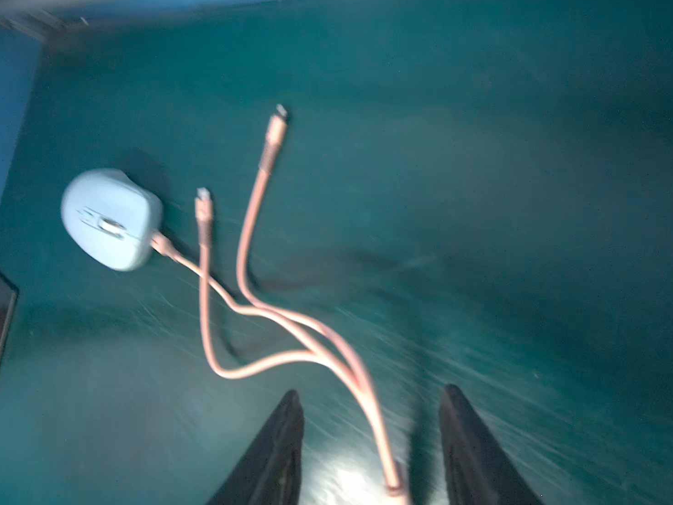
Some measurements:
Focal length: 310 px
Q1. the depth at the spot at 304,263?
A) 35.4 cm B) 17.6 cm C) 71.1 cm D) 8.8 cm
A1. B)

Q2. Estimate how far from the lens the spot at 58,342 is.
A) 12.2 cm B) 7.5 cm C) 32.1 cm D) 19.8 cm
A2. C)

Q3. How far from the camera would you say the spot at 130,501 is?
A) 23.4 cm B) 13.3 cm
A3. A)

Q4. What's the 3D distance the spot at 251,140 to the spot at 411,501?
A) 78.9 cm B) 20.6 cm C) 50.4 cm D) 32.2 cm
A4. B)

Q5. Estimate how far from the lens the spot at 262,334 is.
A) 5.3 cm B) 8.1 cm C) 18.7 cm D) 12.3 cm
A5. C)

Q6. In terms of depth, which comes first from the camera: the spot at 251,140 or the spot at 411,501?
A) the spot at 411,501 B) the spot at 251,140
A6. A)

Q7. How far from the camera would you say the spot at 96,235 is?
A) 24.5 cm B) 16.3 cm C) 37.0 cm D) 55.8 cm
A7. A)

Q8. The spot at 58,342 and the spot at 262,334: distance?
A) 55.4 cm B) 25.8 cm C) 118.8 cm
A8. B)

